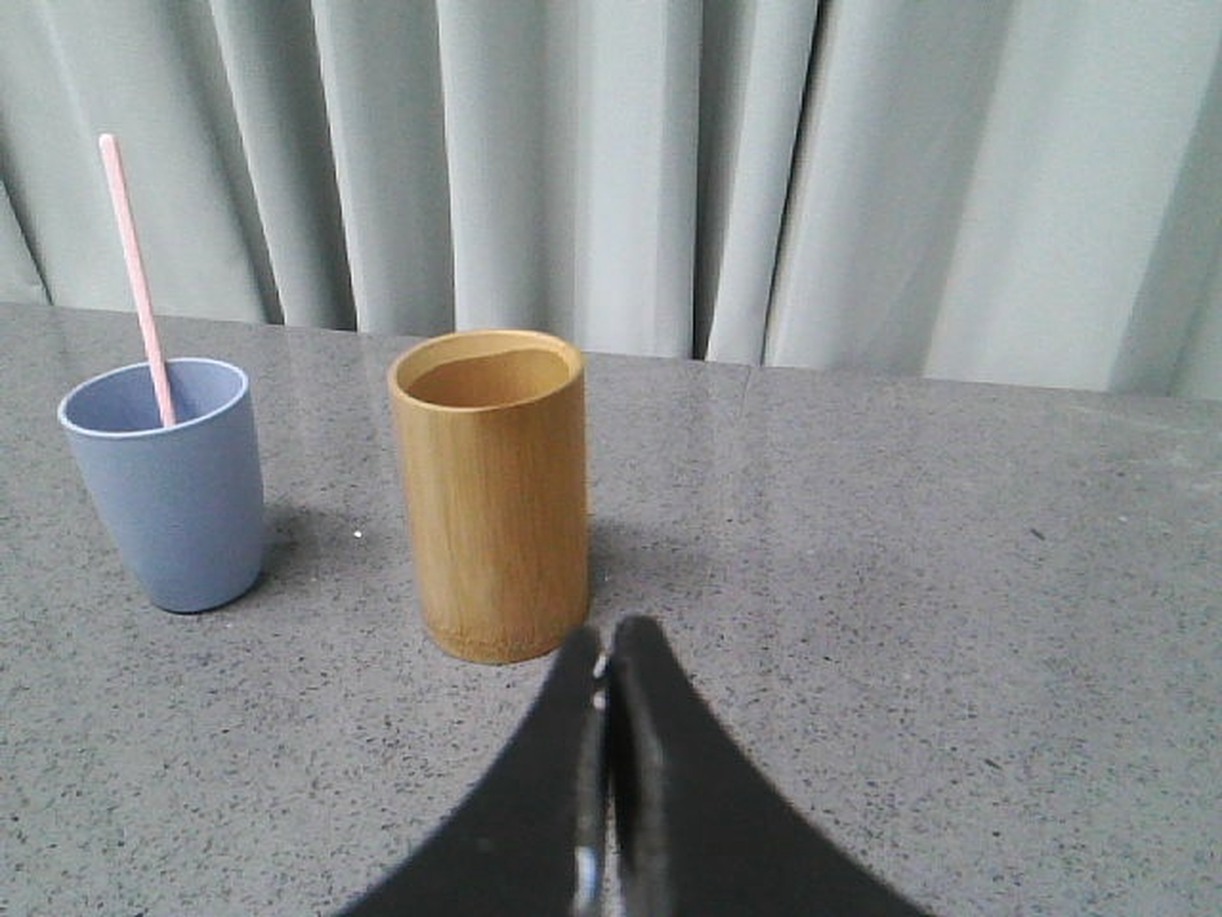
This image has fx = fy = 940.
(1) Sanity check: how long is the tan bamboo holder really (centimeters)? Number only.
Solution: 14.6
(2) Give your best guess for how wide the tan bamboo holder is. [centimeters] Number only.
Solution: 7.4
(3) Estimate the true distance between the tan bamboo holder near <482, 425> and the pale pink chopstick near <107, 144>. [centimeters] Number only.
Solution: 23.5
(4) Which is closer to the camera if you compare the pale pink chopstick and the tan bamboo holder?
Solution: tan bamboo holder
